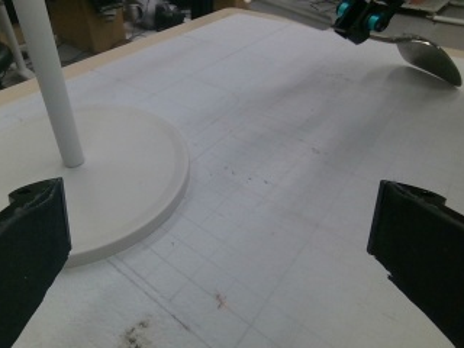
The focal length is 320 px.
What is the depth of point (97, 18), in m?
2.001
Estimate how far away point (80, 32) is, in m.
2.103
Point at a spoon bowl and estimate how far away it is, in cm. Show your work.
Pixel: (432, 61)
Edges: (396, 40), (458, 71)
Size in the image = sqrt((458 - 396)**2 + (71 - 40)**2) = 69 px
Actual size ~ 8.9 cm
Distance = focal length * actual size / size in the image = 320 * 8.9 / 69 = 41.3 cm
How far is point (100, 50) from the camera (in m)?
2.123
